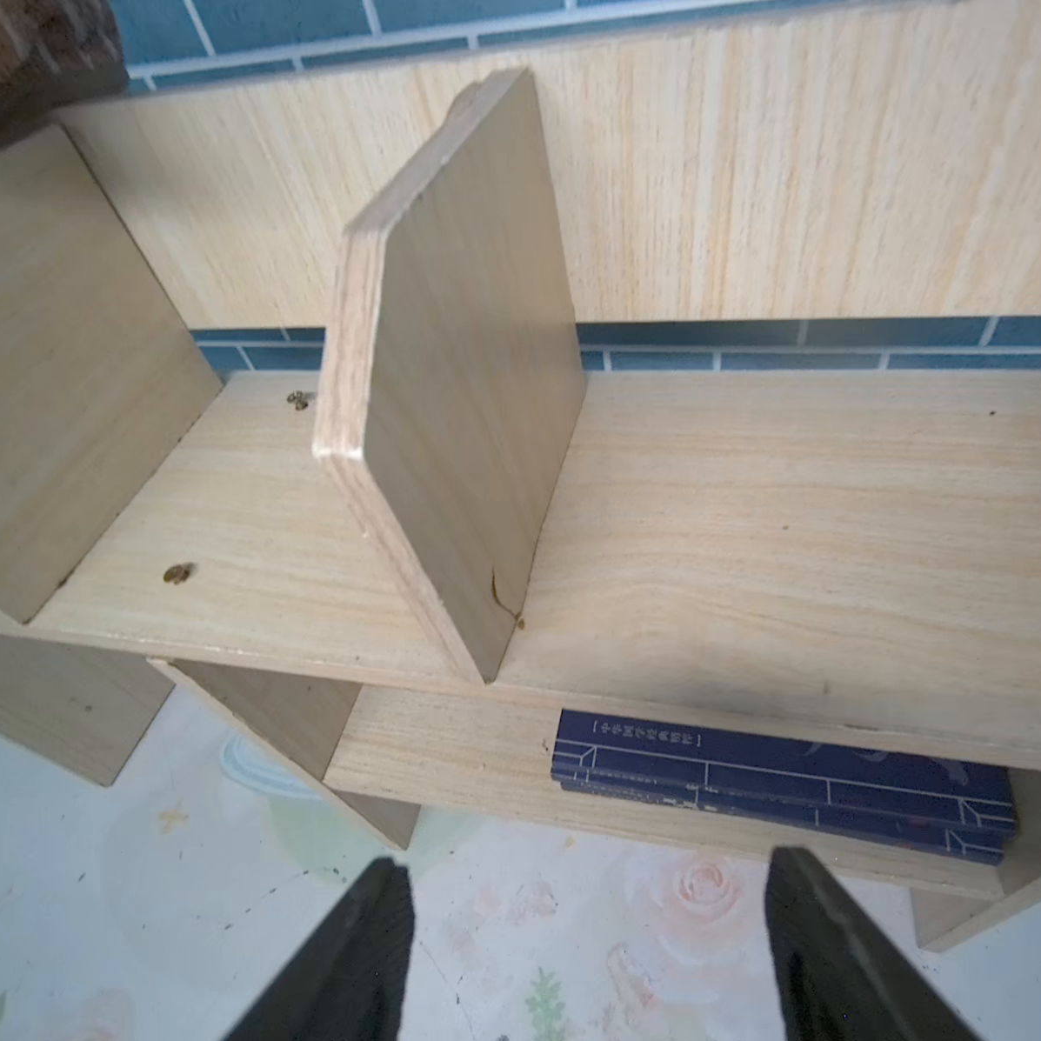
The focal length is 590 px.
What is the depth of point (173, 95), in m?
0.206
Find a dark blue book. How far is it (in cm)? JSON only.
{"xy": [940, 791], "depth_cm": 24.1}
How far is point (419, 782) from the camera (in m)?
0.300
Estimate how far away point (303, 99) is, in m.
0.199
